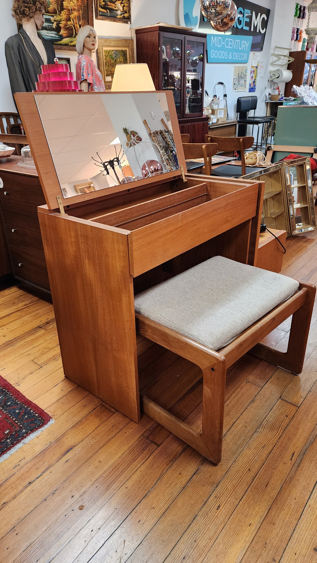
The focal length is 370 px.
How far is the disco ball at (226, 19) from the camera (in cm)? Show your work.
Opposite edges: (213, 28), (237, 8)
Actual size ≈ 28.3 cm
Apparent size = √((237 - 213)² + (28 - 8)²) = 31 px
Depth = focal length · actual size / apparent size = 370 · 28.3 / 31 = 337.8 cm
